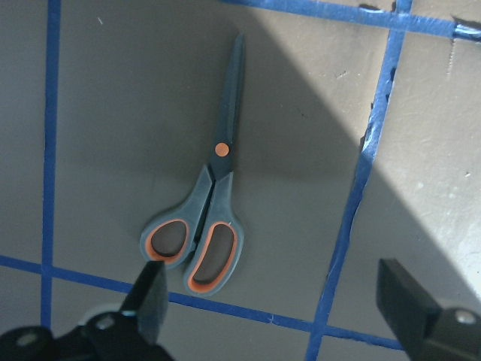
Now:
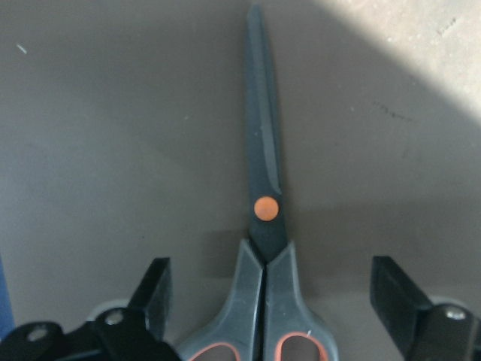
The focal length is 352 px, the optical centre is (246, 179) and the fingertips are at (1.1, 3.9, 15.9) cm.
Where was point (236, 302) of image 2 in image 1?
[193, 198]
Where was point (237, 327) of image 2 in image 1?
[191, 212]
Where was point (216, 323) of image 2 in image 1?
[179, 208]
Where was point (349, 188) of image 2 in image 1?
[270, 149]
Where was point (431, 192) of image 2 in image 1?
[313, 161]
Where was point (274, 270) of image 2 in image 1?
[218, 185]
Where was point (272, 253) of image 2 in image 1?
[219, 175]
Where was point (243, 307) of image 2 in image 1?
[197, 201]
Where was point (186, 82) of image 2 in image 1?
[193, 66]
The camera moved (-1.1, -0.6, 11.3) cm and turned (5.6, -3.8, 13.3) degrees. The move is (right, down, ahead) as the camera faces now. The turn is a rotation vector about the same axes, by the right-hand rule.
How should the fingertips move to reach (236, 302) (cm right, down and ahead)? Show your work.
In image 1: (193, 198)
Lens distortion: small
Corrected for the turn = (193, 198) rotated by (-5.6, 3.8, -13.3) degrees = (226, 241)
Disparity in y = 241 - 302 = -61 px
Pixels from centre = 241 - 179 = 62 px
Depth = (focal length · move down - pixels from centre · move ahead) / disparity = (352 · (-0.6) - 62 · 11.3) / (-61) = (-211.2 - 700.6) / (-61) = -911.8 / (-61) = 14.9 cm
Right of the camera = (x - centre x) · depth / focal length = (236 - 246) · 14.9 / 352 = -0.4 cm
Down from the camera = (y - centre y) · depth / focal length = (302 - 179) · 14.9 / 352 = 5.2 cm
Offset = (right, down, depth) - fingertips = (-0.4, 5.2, 14.9) - (1.1, 3.9, 15.9) = (-1.5, 1.3, -1.0) cm
Between the fingers? maybe
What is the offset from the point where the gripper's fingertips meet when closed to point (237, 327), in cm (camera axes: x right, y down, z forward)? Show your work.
In image 1: (191, 212)
Lens distortion: small
Corrected for the turn = (191, 212) rotated by (-5.6, 3.8, -13.3) degrees = (227, 256)
Disparity in y = 256 - 327 = -71 px
Pixels from centre = 256 - 179 = 77 px
Depth = (focal length · move down - pixels from centre · move ahead) / disparity = (352 · (-0.6) - 77 · 11.3) / (-71) = (-211.2 - 870.1) / (-71) = -1081.3 / (-71) = 15.2 cm
Right of the camera = (x - centre x) · depth / focal length = (237 - 246) · 15.2 / 352 = -0.4 cm
Down from the camera = (y - centre y) · depth / focal length = (327 - 179) · 15.2 / 352 = 6.4 cm
Offset = (right, down, depth) - fingertips = (-0.4, 6.4, 15.2) - (1.1, 3.9, 15.9) = (-1.5, 2.5, -0.7) cm
Between the fingers? no
